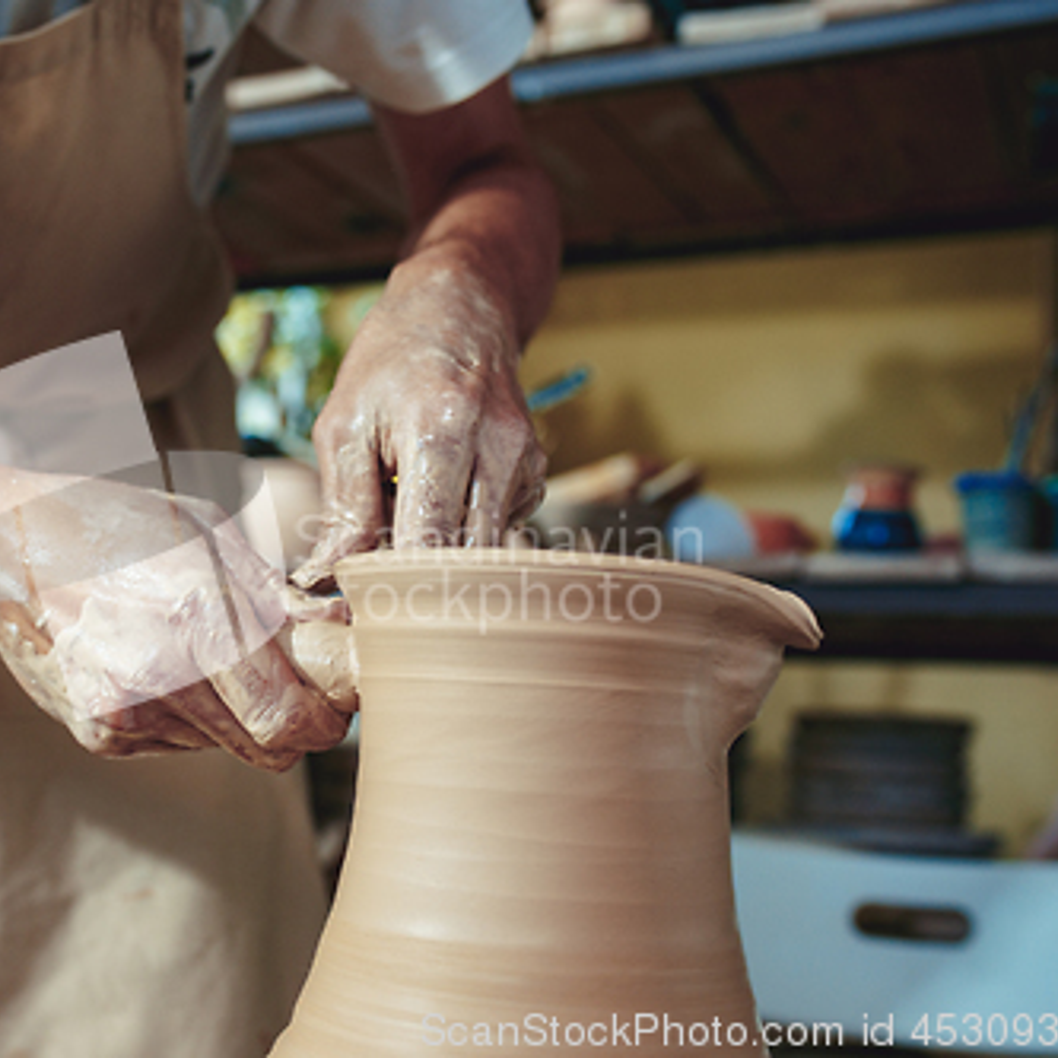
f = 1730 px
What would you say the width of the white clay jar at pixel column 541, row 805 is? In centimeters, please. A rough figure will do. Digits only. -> 19
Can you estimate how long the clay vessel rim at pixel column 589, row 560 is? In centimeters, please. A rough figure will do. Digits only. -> 19
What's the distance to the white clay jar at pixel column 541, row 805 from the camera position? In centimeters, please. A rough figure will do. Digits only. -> 65
